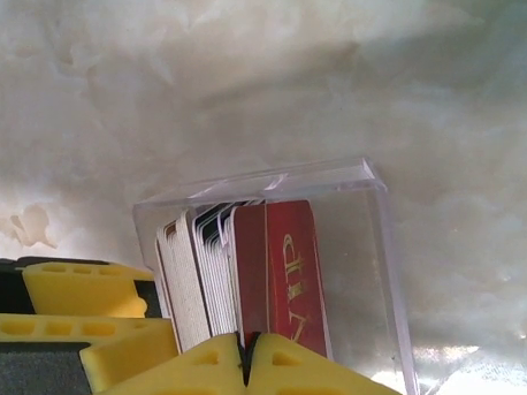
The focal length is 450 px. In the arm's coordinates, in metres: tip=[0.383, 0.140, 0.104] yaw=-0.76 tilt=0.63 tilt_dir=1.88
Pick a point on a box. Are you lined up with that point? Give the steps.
Box: at (344, 190)
Going straight down, the gripper lands at: (380, 250)
Offset right in the picture: about -0.014 m
Offset up in the picture: about 0.022 m
Picture right, in the arm's axes = (cos(yaw), sin(yaw)) = (cos(-0.76), sin(-0.76)) = (0.725, -0.689)
Picture up, in the arm's axes = (-sin(yaw), cos(yaw)) = (0.689, 0.725)
Move = offset right * picture right + offset up * picture up = -0.014 * (0.725, -0.689) + 0.022 * (0.689, 0.725) = (0.005, 0.026) m
Goal = tip + move = (0.383, 0.140) + (0.005, 0.026) = (0.388, 0.166) m
Distance to move = sqrt(0.005^2 + 0.026^2) = 0.026 m
Lined up (within 0.02 m)? 0.026 >= 0.02, so no
